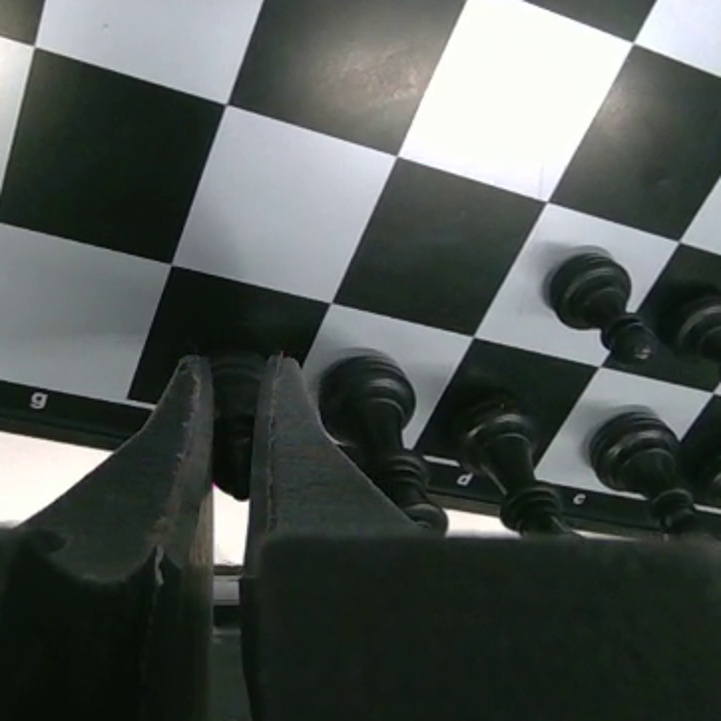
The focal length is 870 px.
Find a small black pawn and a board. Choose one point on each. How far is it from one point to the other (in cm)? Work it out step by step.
Small black pawn: pixel (592, 281), depth ≈ 16.6 cm
Board: pixel (263, 56), depth ≈ 13.9 cm
Offset in the image plane ≈ 7.3 cm
Depth offset = 16.6 - 13.9 = 2.7 cm
Total distance = sqrt(offset in the image plane^2 + depth offset^2) = sqrt(7.3^2 + 2.7^2) = 7.8 cm
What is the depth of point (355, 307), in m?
0.167
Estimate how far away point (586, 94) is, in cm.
15.1
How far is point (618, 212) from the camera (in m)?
0.164
